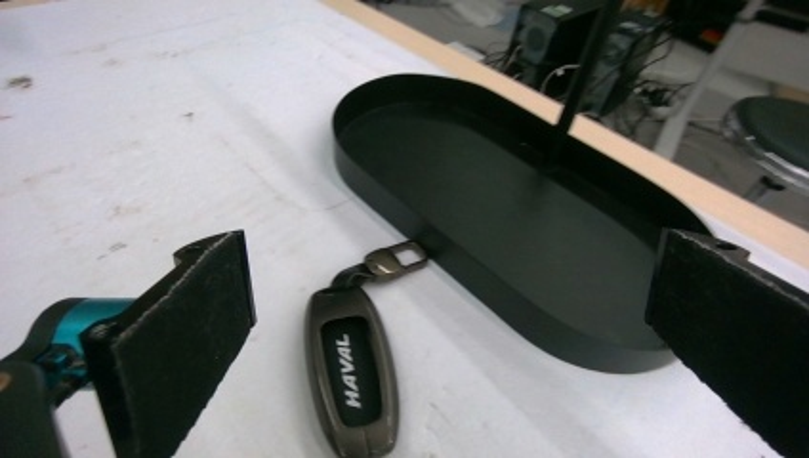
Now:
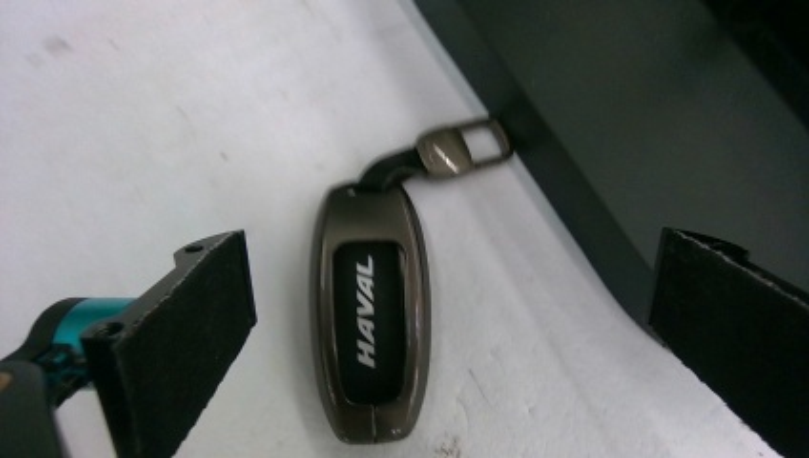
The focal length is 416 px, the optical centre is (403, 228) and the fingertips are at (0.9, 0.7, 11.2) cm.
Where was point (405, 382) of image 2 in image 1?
[383, 409]
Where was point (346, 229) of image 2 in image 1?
[326, 314]
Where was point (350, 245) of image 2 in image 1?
[330, 323]
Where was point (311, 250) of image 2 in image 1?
[304, 337]
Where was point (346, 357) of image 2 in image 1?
[339, 401]
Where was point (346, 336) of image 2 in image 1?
[337, 386]
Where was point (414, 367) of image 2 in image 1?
[388, 397]
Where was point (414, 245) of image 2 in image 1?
[375, 321]
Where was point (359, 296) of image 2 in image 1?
[341, 360]
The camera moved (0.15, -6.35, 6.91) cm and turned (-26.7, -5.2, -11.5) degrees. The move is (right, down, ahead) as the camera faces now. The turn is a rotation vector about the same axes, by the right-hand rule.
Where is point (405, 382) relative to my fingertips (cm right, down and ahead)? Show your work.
In image 1: (383, 409)
Lens distortion: small
With the camera's turn undone = (383, 409) rotated by (26.7, 5.2, 11.5) degrees = (407, 203)
Disparity in y = 203 - 382 = -179 px
Pixels from centre = 203 - 228 = -25 px
Depth = (focal length * move down - pixels from centre * move ahead) / disparity = (416 * (-6.35) - (-25) * 6.91) / (-179) = (-2641.6 - (-172.75)) / (-179) = -2468.85 / (-179) = 13.8 cm
Right of the camera = (x - centre x) * depth / focal length = (405 - 403) * 13.8 / 416 = 0.1 cm
Down from the camera = (y - centre y) * depth / focal length = (382 - 228) * 13.8 / 416 = 5.1 cm
From the fingertips = (right, down, depth) - fingertips = (0.1, 5.1, 13.8) - (0.9, 0.7, 11.2) = (-0.8, 4.4, 2.6) cm
Is that point where the fingertips would close? no
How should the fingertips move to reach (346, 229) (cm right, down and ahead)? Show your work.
In image 1: (326, 314)
Lens distortion: small
With the camera's turn undone = (326, 314) rotated by (26.7, 5.2, 11.5) degrees = (368, 104)
Disparity in y = 104 - 229 = -125 px
Pixels from centre = 104 - 228 = -124 px
Depth = (focal length * move down - pixels from centre * move ahead) / disparity = (416 * (-6.35) - (-124) * 6.91) / (-125) = (-2641.6 - (-856.84)) / (-125) = -1784.76 / (-125) = 14.3 cm
Right of the camera = (x - centre x) * depth / focal length = (346 - 403) * 14.3 / 416 = -2.0 cm
Down from the camera = (y - centre y) * depth / focal length = (229 - 228) * 14.3 / 416 = 0.0 cm
From the fingertips = (right, down, depth) - fingertips = (-2.0, 0.0, 14.3) - (0.9, 0.7, 11.2) = (-2.9, -0.7, 3.1) cm
Is that point where the fingertips would close? no
